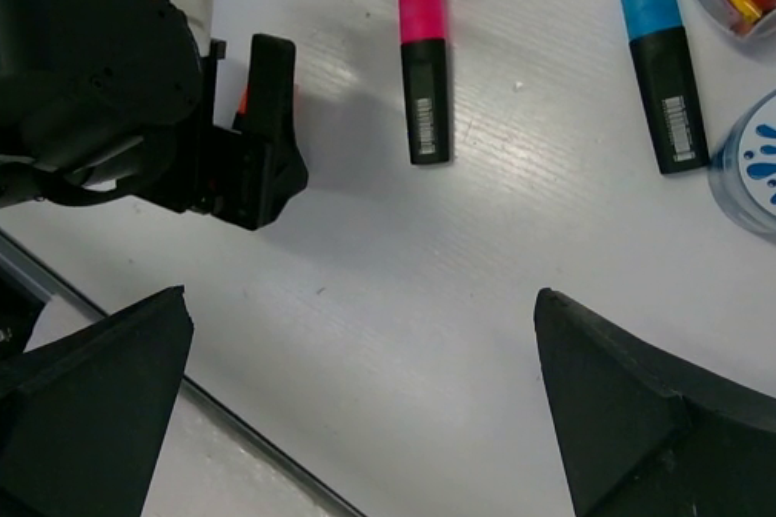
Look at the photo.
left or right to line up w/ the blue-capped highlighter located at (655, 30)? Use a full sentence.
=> Relative to the end effector, the blue-capped highlighter located at (655, 30) falls on the right.
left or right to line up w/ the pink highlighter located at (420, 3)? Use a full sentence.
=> Relative to the end effector, the pink highlighter located at (420, 3) falls on the right.
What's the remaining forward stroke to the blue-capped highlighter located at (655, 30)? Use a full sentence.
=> Counting only the direction the gripper points, the blue-capped highlighter located at (655, 30) is ahead of the jaw tips by 20 centimetres.
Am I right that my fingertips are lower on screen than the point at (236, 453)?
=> No.
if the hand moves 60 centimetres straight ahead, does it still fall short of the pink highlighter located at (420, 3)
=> No.
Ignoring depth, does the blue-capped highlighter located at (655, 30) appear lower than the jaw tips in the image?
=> No.
